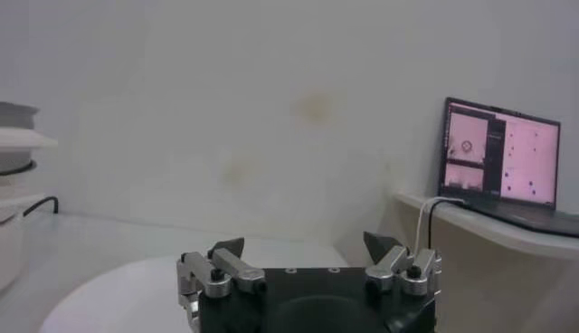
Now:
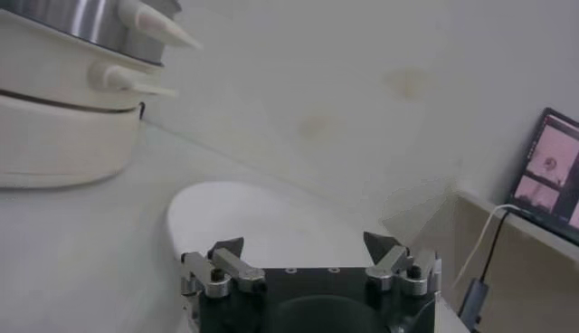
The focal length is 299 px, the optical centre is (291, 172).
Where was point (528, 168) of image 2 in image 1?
[449, 156]
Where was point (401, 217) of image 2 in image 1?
[349, 235]
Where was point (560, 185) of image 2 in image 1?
[481, 163]
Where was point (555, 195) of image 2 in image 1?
[480, 174]
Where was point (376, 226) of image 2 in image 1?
[328, 250]
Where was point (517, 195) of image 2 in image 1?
[446, 184]
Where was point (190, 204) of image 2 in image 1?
[84, 304]
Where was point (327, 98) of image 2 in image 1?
[243, 141]
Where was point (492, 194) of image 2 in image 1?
[427, 187]
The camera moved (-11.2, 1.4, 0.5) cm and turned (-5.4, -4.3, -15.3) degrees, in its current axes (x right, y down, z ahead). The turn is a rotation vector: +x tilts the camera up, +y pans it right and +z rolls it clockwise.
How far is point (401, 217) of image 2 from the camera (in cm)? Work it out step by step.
In image 1: (349, 235)
Lens distortion: small
With the camera's turn undone = (349, 235) rotated by (5.4, 4.3, 15.3) degrees = (356, 223)
Parallax in x = 356 - 401 = -45 px
Pixels from centre = 356 - 291 = 65 px
Depth = (focal length * move right - pixels from centre * move ahead) / parallax = (299 * (-11.2) - 65 * 0.5) / (-45) = (-3348.8 - 32.5) / (-45) = -3381.3 / (-45) = 75.1 cm
